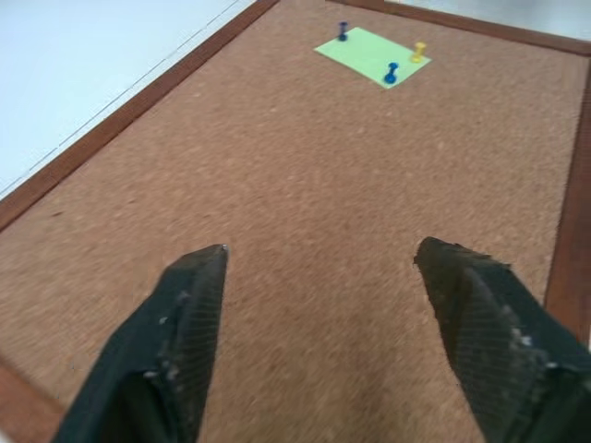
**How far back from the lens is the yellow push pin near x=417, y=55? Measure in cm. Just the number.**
27.4

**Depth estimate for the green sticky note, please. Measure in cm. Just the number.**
28.4

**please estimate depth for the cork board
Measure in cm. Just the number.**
20.9

